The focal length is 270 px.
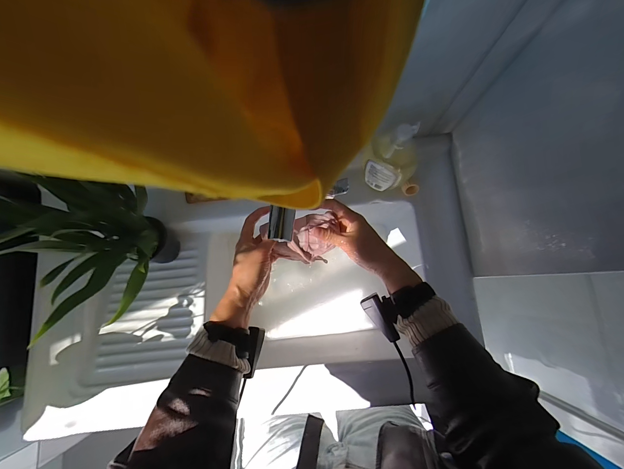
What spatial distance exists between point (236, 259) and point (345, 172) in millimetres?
304

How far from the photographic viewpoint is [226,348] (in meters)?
0.329

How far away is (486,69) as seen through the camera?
1.211 ft

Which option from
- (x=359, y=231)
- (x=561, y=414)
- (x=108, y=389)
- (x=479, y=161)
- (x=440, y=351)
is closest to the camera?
(x=440, y=351)

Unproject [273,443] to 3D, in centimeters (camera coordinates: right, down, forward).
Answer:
(-7.1, 38.2, 49.9)

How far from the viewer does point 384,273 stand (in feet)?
1.261

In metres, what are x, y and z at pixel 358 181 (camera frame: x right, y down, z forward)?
(0.099, -0.113, 0.578)

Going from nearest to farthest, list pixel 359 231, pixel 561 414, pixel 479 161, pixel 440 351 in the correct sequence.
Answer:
pixel 440 351 < pixel 359 231 < pixel 479 161 < pixel 561 414

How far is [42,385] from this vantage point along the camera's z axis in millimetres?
488

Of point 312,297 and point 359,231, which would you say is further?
point 312,297

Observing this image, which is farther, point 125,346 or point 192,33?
point 125,346

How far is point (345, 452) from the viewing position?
402 mm

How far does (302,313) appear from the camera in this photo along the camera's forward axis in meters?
0.618

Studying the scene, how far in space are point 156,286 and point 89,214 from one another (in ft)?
0.694

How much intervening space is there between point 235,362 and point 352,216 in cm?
25.0

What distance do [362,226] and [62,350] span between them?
23.43 inches

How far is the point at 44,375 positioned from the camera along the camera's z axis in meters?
0.492

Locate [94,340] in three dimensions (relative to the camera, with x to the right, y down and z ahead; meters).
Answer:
(-0.419, 0.203, 0.525)

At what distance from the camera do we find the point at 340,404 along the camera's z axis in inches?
26.49

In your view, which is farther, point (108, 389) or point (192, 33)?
point (108, 389)

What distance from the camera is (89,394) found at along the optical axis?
0.490 metres

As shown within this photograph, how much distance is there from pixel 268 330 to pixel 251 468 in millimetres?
239

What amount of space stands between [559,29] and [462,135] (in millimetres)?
195
